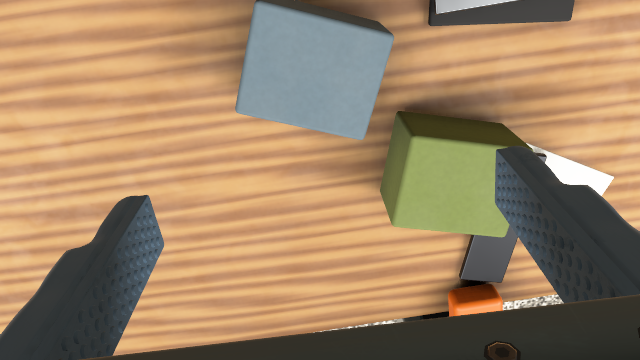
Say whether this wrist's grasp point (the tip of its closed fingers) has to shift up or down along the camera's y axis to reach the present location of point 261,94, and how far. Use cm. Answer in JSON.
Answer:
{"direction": "up", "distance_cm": 7.4}

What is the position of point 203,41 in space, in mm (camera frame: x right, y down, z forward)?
(-105, -125, 451)

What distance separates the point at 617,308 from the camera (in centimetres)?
7.2

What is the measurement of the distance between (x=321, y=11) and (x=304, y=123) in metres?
0.091

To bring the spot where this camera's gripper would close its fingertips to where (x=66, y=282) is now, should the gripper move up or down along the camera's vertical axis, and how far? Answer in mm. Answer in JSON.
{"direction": "down", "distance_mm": 19}

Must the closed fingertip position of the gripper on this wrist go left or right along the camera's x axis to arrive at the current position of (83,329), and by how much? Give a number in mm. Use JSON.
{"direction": "left", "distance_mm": 55}

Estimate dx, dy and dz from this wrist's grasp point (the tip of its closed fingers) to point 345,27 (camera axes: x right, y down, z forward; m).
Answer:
(0.018, -0.122, 0.215)

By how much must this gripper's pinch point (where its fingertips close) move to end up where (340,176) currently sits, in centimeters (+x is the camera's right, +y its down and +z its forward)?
(2.0, -1.0, 35.0)

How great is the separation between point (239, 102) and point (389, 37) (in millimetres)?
128

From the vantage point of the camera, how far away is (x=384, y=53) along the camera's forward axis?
1.275 ft

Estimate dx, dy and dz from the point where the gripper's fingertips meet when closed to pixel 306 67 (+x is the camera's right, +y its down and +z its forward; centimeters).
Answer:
(-1.2, -9.4, 22.7)

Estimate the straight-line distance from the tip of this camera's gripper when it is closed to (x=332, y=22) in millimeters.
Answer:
248

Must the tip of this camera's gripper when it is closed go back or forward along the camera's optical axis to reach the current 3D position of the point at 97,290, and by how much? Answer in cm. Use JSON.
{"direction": "back", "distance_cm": 4.3}

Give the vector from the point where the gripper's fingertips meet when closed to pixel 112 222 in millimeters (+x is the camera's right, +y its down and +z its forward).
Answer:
(-62, 6, -18)

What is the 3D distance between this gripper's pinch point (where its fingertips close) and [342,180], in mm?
353

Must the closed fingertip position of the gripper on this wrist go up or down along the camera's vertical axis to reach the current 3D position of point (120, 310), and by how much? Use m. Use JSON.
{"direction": "down", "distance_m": 0.028}

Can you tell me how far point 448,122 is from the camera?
0.470 meters

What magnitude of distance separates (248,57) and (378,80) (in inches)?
4.07

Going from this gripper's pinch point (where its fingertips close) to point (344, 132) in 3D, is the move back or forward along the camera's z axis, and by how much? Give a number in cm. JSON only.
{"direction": "forward", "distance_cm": 25.1}

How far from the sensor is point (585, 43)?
468 millimetres
